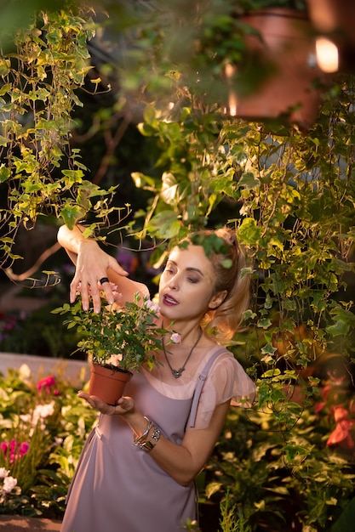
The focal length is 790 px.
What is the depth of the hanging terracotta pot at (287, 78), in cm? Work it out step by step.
Edge pixels: (273, 8), (273, 117)
Physical size ≈ 19.3 cm
Size in pixels = 117 - 8 = 109 px
Distance = focal length * physical size / size in pixels = 790 * 19.3 / 109 = 139.9 cm
